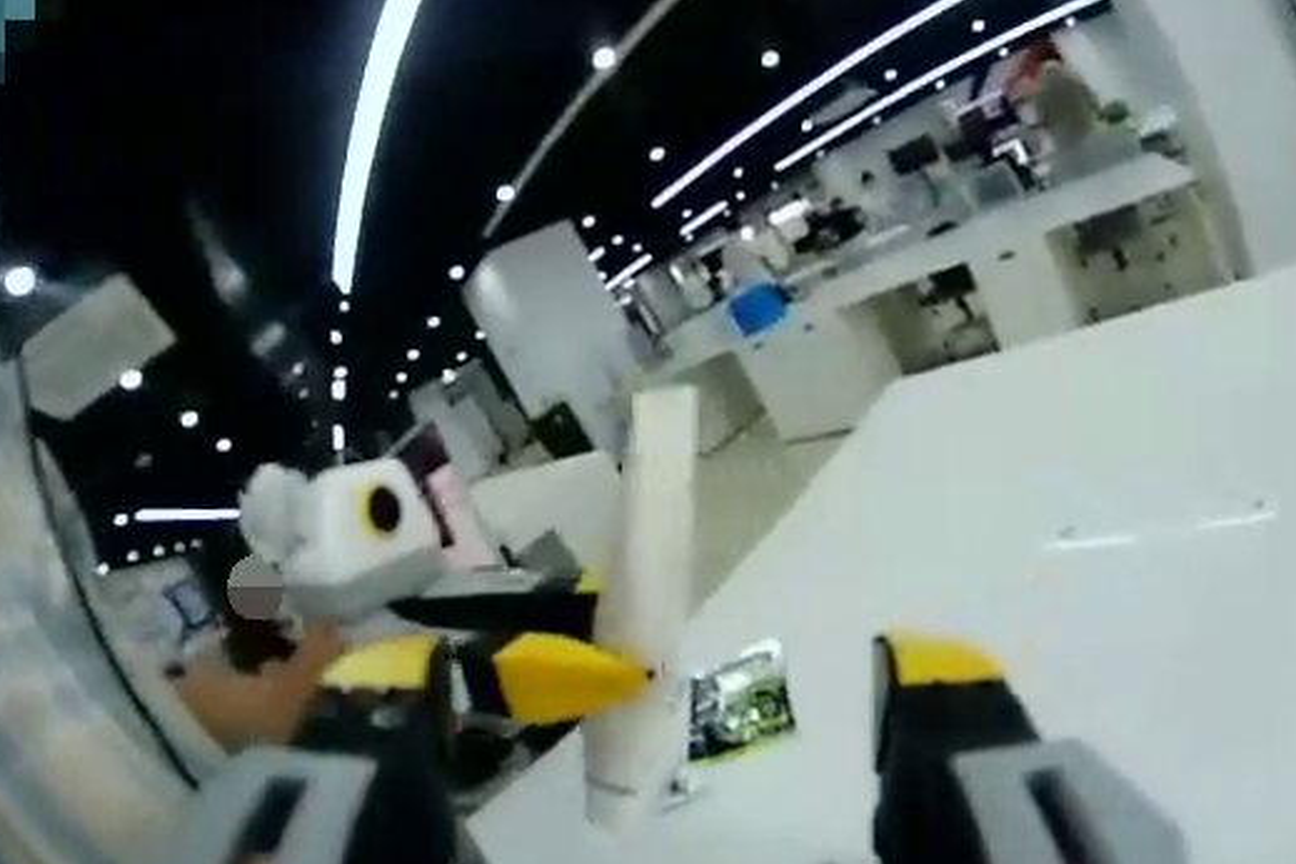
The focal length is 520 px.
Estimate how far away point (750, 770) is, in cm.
38.7
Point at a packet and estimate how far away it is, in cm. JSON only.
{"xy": [740, 702], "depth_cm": 48.1}
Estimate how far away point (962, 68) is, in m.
3.716
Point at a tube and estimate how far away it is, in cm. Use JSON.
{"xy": [650, 540], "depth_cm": 15.6}
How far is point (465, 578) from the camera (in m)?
0.237
